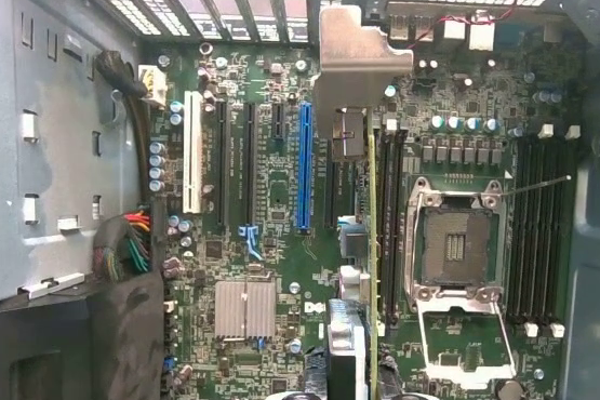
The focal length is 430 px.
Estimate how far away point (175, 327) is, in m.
0.325
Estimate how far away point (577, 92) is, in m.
0.318
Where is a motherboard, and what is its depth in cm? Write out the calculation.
Location: (267, 221)
Opposite edges: (169, 221), (571, 220)
Span in pixels = sqrt((571 - 169)^2 + (221 - 220)^2) = 402 px
Real span: about 30.5 cm
Depth = focal length * real span / span in pixels = 430 * 30.5 / 402 = 32.6 cm
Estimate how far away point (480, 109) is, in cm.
31.8
